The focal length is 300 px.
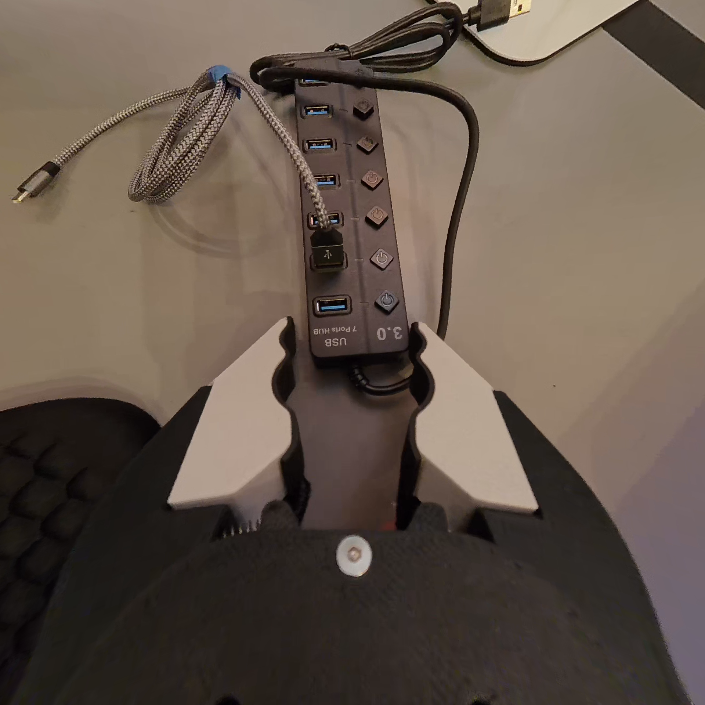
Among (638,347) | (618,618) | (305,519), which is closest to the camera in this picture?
(618,618)

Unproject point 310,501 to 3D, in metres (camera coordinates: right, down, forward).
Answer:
(-0.019, 0.068, 0.136)

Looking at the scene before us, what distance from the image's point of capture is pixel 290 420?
0.262ft

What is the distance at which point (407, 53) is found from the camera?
0.184m

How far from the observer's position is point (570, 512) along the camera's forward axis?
0.197 feet

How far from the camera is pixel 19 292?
0.508 ft

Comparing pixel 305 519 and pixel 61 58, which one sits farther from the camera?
pixel 61 58

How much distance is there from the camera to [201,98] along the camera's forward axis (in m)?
0.179

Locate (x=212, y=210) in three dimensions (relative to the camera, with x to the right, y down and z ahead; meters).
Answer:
(-0.080, -0.081, 0.168)

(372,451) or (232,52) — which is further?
(232,52)

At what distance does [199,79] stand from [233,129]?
1.03 inches

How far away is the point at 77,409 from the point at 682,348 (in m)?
0.294

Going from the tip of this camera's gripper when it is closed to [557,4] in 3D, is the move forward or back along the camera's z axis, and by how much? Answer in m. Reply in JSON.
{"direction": "forward", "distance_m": 0.050}

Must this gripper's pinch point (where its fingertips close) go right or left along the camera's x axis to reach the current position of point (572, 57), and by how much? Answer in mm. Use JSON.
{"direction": "right", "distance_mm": 147}

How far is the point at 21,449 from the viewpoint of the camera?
0.120 m

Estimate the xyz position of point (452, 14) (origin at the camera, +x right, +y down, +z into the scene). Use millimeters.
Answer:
(58, -196, 171)

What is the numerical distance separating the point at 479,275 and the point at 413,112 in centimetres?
11.5

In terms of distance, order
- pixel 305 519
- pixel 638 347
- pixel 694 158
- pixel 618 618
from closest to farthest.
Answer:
pixel 618 618 → pixel 305 519 → pixel 638 347 → pixel 694 158

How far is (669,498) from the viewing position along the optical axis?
0.138 meters

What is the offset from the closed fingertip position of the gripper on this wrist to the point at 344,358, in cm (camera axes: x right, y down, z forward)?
(-0.4, 1.8, -1.7)

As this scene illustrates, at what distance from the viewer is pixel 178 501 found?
0.201 ft

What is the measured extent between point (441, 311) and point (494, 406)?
0.076m

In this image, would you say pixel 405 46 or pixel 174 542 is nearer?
pixel 174 542

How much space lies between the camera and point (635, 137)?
18.4 centimetres

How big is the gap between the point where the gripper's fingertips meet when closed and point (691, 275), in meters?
0.190

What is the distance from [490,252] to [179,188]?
171 mm

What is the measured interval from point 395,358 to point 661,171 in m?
0.203
